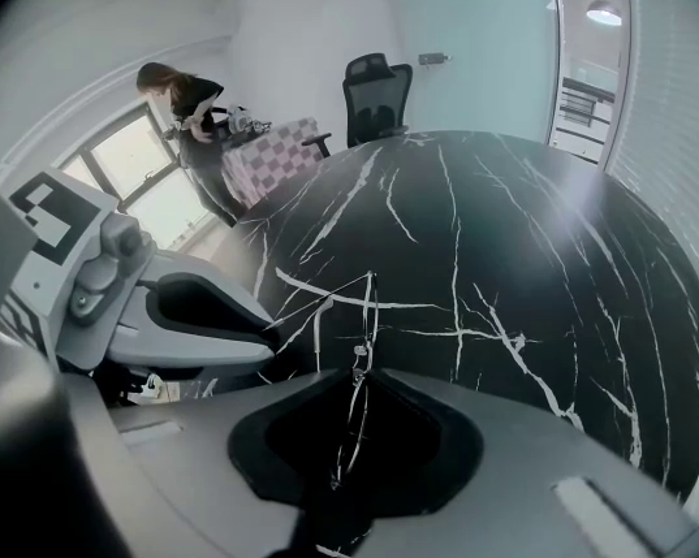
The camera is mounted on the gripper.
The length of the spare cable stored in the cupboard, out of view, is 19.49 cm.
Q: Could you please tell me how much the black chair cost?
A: I'm sorry, but I can't tell the chair's price from a photo.
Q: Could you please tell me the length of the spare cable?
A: It is 19.49 cm.
Q: depth from camera for the checked cloth near x=275, y=154
Use m.
A: 1.109 m
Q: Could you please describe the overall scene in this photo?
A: This is a wide-angle indoor view over a dark surface with white, marble-like veins, with grey and black gripper parts in the foreground. In the background, a person in dark clothing stands near a window beside a table with a checked cloth, and there is a black office chair nearby.
Q: Please report the distance between the lens and the point at x=411, y=102. Use m.
A: 1.112 m
Q: Is the point at x=357, y=347 more remote from the camera than the point at x=414, y=155?
A: No
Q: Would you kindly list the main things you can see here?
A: I can see a dark marbled table, grey and black gripper parts, a person, an office chair, a checked cloth, a window and blinds.
